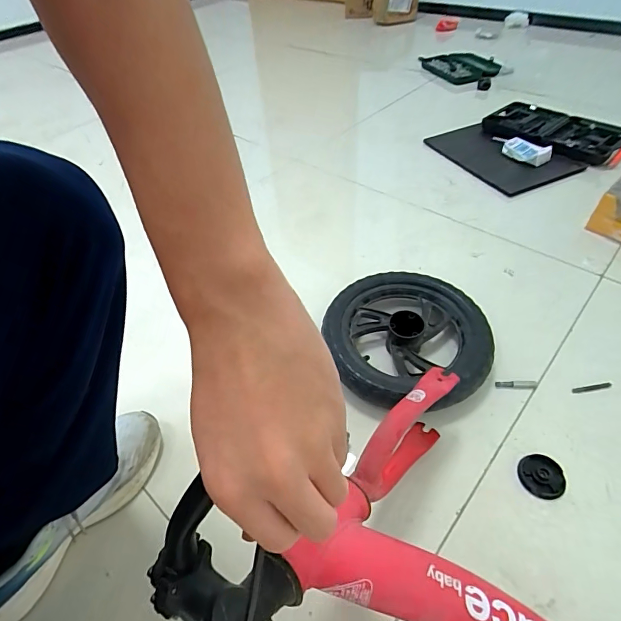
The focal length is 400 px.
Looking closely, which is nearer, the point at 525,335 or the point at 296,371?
the point at 296,371

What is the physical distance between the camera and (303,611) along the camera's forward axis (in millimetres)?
443

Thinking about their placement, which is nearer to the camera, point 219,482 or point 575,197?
point 219,482

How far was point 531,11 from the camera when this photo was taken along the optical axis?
1.56 metres

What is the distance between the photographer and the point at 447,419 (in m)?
0.59

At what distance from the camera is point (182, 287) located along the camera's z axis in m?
0.19

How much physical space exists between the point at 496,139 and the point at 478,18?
34.82 inches

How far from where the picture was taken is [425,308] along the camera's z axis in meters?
0.69

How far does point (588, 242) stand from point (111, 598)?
1.00m

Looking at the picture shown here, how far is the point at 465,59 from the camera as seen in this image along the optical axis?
4.860 ft

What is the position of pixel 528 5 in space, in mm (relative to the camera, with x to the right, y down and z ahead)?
(818, -1144, 1506)

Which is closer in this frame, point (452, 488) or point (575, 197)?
point (452, 488)

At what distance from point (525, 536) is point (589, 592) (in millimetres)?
73

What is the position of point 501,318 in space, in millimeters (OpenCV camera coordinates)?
(336, 14, 705)

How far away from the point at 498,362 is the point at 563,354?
0.11m

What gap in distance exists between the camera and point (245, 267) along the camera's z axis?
176 millimetres

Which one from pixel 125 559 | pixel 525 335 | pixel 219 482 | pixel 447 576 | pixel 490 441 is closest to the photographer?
pixel 219 482

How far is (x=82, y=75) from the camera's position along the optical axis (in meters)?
0.19

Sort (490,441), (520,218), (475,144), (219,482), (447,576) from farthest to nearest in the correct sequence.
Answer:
1. (475,144)
2. (520,218)
3. (490,441)
4. (447,576)
5. (219,482)

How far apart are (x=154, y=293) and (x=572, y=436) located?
0.73m

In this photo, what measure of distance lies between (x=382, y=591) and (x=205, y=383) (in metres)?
0.27

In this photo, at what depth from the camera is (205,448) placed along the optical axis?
0.18 meters

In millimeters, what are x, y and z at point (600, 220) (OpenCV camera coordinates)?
(592, -184, 818)
